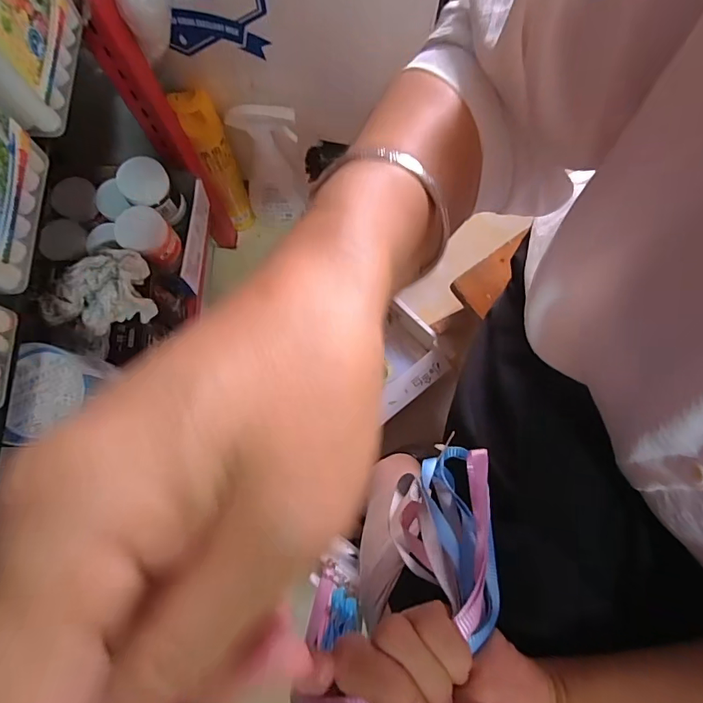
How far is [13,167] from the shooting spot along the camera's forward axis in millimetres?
285

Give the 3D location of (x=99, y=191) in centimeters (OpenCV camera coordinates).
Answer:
(-31.9, -20.2, 57.7)

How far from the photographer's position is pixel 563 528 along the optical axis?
0.29 meters

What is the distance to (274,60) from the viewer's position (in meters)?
0.51

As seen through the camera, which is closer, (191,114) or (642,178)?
(642,178)

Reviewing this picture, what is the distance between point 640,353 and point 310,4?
0.45 meters

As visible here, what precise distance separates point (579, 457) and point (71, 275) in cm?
48.2

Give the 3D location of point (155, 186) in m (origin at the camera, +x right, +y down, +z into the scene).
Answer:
(-0.227, -0.191, 0.526)

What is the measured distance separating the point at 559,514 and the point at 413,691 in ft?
0.52

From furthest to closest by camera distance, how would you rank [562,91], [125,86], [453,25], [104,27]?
[125,86], [104,27], [453,25], [562,91]

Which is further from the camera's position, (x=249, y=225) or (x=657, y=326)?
(x=249, y=225)

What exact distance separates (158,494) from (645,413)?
9.86 inches

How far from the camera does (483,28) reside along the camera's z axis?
0.20m

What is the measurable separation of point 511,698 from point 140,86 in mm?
562

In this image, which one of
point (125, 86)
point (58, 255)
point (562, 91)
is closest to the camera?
point (562, 91)

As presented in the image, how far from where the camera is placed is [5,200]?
27.9 centimetres

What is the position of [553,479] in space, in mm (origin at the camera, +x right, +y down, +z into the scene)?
(138, 87, 310)

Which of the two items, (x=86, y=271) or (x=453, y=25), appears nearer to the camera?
(x=453, y=25)

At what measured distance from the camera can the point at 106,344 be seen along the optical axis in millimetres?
465

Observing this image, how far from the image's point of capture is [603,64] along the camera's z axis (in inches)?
6.77

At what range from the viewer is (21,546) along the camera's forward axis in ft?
0.22

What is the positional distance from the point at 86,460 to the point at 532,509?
294mm

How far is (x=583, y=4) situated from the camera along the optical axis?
16.3 centimetres
